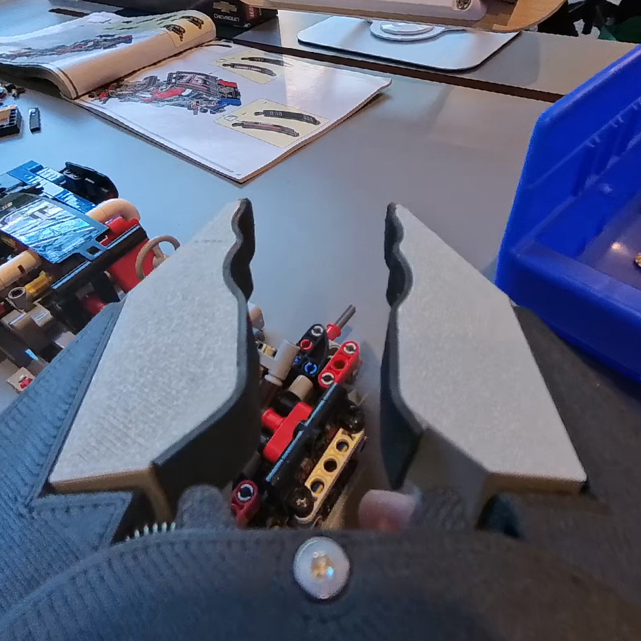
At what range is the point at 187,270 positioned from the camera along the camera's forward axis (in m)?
0.102

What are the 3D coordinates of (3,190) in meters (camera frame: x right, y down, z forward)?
(-0.175, -0.074, 0.243)

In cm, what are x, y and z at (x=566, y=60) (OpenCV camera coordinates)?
(24.4, -26.1, 42.0)

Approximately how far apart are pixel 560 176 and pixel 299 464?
0.152 metres

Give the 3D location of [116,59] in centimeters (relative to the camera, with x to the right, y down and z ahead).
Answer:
(-20.7, -26.7, 42.8)

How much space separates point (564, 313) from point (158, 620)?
0.578 ft

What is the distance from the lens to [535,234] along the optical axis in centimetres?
19.2

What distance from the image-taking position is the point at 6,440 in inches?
2.77

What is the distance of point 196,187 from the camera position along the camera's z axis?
316 mm

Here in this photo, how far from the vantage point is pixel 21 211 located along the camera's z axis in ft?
0.632

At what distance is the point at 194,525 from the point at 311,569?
15 millimetres

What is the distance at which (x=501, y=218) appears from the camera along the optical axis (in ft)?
0.907

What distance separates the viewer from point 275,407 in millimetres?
178

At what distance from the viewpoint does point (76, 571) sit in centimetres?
5.4

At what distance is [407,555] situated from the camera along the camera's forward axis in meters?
0.056
